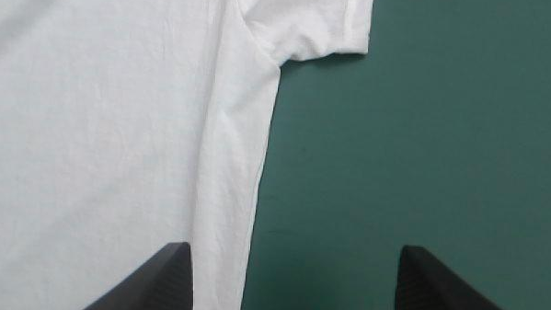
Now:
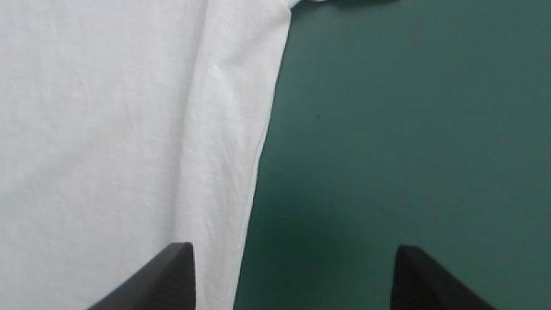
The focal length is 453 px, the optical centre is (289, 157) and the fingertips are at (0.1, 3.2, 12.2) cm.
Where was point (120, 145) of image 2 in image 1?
[148, 177]
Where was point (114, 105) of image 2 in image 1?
[144, 146]
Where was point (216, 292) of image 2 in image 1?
[227, 293]
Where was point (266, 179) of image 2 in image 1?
[265, 201]
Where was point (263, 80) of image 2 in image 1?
[260, 121]
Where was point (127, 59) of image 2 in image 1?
[154, 110]
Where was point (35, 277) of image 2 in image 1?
[80, 289]
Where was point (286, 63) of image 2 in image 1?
[278, 110]
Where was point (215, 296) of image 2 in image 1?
[226, 297]
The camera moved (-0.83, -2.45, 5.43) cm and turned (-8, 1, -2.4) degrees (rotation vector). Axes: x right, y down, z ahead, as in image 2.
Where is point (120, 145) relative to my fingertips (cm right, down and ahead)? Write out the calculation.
In image 1: (148, 177)
Lens distortion: small
Without the rotation = (148, 177) rotated by (8, -1, 2.4) degrees = (139, 107)
Disparity in y = 107 - 145 = -38 px
Pixels from centre = 107 - 157 = -50 px
Depth = (focal length × move down - pixels from centre × move ahead) / disparity = (453 × (-2.45) - (-50) × 5.43) / (-38) = (-1109.85 - (-271.5)) / (-38) = -838.35 / (-38) = 22.1 cm
Right of the camera = (x - centre x) × depth / focal length = (120 - 289) × 22.1 / 453 = -8.2 cm
Down from the camera = (y - centre y) × depth / focal length = (145 - 157) × 22.1 / 453 = -0.6 cm
From the fingertips = (right, down, depth) - fingertips = (-8.2, -0.6, 22.1) - (0.1, 3.2, 12.2) = (-8.3, -3.8, 9.9) cm
Is that point where the fingertips would close? no
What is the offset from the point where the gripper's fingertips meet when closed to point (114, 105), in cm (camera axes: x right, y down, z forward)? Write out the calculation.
In image 1: (144, 146)
Lens distortion: small
Without the rotation = (144, 146) rotated by (8, -1, 2.4) degrees = (135, 75)
Disparity in y = 75 - 105 = -30 px
Pixels from centre = 75 - 157 = -82 px
Depth = (focal length × move down - pixels from centre × move ahead) / disparity = (453 × (-2.45) - (-82) × 5.43) / (-30) = (-1109.85 - (-445.26)) / (-30) = -664.59 / (-30) = 22.2 cm
Right of the camera = (x - centre x) × depth / focal length = (114 - 289) × 22.2 / 453 = -8.6 cm
Down from the camera = (y - centre y) × depth / focal length = (105 - 157) × 22.2 / 453 = -2.5 cm
From the fingertips = (right, down, depth) - fingertips = (-8.6, -2.5, 22.2) - (0.1, 3.2, 12.2) = (-8.7, -5.7, 10.0) cm
Is that point where the fingertips would close? no
